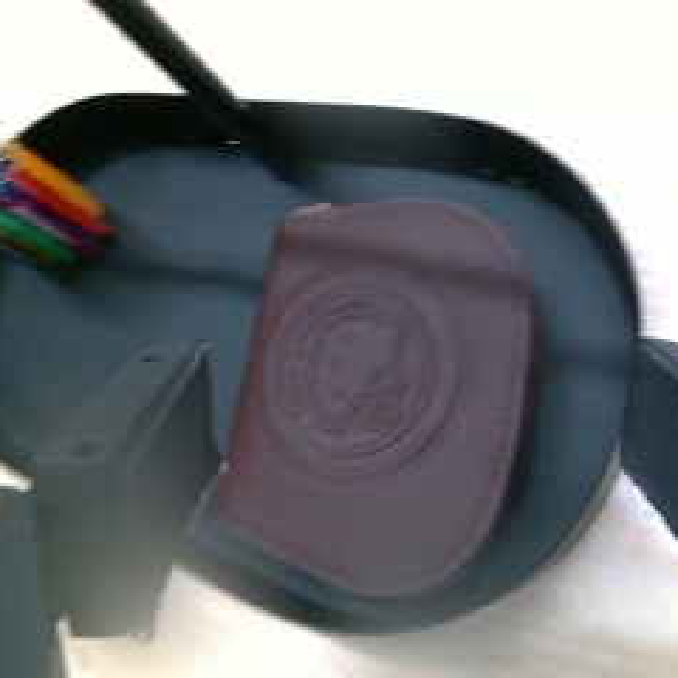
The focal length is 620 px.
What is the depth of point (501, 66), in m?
0.221
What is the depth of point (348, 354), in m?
0.190
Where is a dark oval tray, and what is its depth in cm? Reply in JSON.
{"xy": [29, 334], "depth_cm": 27.4}
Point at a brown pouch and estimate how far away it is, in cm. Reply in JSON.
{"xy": [388, 396], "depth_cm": 18.0}
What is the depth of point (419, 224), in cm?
19.0
